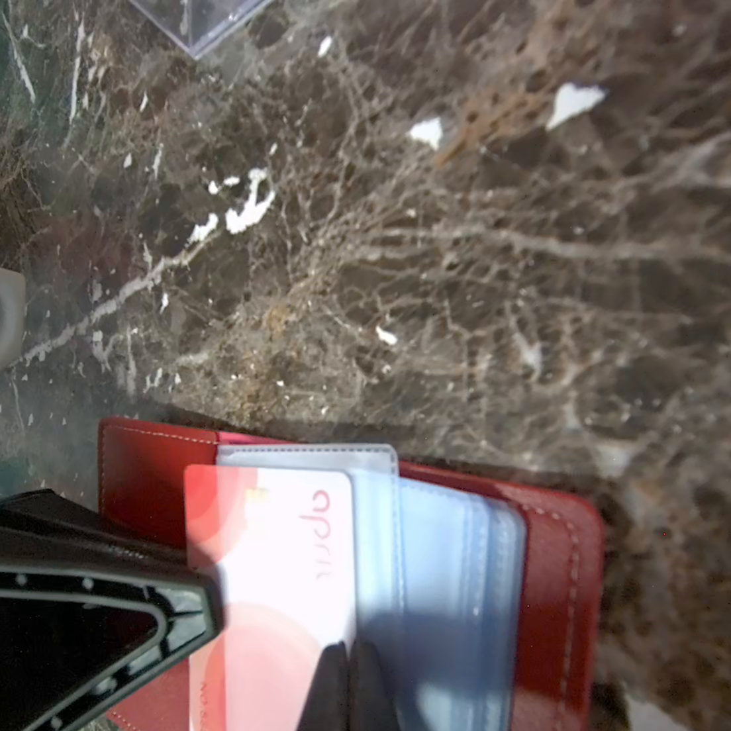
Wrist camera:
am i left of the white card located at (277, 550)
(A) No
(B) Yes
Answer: A
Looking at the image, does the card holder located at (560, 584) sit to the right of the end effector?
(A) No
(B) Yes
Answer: B
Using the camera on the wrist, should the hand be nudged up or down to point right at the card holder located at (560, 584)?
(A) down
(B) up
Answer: B
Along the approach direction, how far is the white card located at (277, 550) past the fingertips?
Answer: 2.1 cm.
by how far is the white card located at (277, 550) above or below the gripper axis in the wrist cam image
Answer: Up: 1.1 cm.
